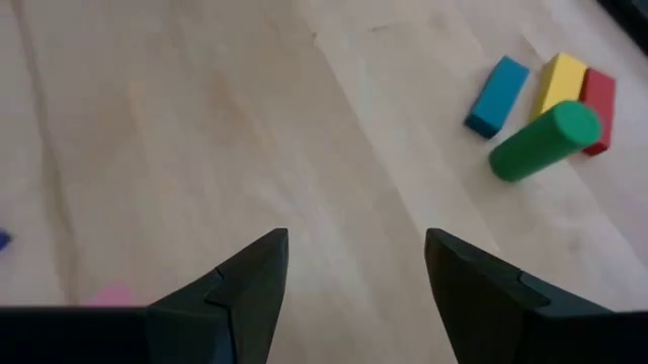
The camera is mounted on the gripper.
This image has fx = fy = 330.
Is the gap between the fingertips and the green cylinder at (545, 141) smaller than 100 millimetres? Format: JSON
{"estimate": false}

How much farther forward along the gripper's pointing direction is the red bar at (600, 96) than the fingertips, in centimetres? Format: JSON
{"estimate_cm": 17.4}

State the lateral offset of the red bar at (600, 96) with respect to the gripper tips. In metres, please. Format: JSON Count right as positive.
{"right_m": 0.207}

